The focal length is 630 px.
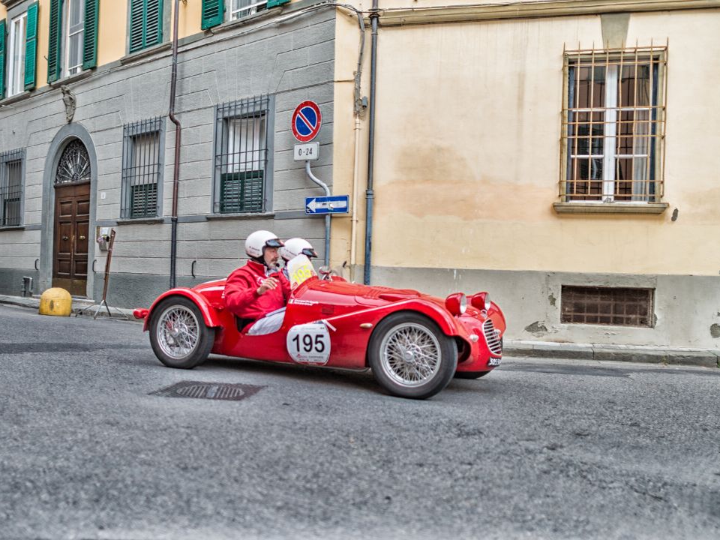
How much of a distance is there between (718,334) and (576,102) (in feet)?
12.5

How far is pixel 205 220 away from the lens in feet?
37.7

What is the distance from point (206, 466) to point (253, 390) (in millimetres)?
1772

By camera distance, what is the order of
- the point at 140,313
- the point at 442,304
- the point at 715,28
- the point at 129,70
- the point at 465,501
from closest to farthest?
the point at 465,501, the point at 442,304, the point at 140,313, the point at 715,28, the point at 129,70

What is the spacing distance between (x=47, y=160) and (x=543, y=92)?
38.2 ft

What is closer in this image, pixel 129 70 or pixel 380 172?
pixel 380 172

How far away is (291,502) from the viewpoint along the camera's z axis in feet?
8.07

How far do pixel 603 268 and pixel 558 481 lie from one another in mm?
6597

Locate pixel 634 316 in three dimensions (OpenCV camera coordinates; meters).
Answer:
(3.86, 0.66, 8.80)

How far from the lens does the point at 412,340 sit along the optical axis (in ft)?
15.0

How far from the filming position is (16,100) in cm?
1614

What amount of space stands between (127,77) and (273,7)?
13.4ft

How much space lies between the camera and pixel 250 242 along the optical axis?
5.56 m

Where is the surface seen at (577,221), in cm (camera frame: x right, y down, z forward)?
(309, -69, 894)

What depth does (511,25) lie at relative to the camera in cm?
933

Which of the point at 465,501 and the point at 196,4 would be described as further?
the point at 196,4

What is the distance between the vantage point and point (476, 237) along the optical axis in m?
9.33

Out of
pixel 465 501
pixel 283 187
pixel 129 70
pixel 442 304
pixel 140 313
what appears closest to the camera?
pixel 465 501

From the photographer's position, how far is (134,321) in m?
10.7

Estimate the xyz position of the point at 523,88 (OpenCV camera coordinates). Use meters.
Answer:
(2.41, -2.68, 9.24)

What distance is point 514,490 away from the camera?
8.84ft

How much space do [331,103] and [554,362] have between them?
525 cm
